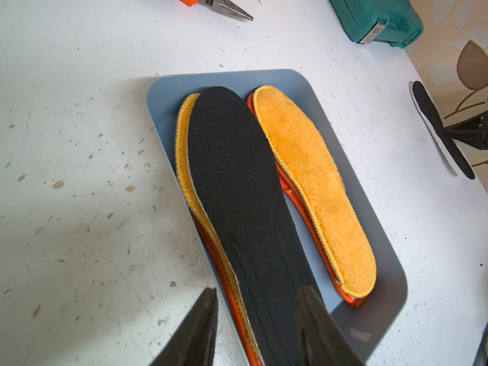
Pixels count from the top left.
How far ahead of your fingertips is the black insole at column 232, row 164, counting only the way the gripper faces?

10.0 centimeters

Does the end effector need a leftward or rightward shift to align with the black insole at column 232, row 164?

left

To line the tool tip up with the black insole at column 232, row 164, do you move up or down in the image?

up

